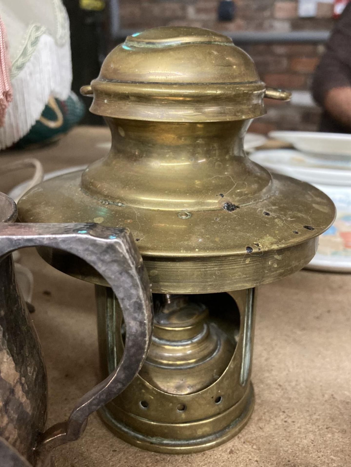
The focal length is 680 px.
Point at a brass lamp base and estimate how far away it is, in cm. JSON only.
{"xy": [183, 371], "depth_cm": 38.6}
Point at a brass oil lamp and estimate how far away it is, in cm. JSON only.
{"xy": [186, 229], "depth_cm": 34.4}
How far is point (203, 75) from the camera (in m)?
0.354
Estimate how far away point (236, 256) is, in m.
0.338
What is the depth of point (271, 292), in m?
0.501
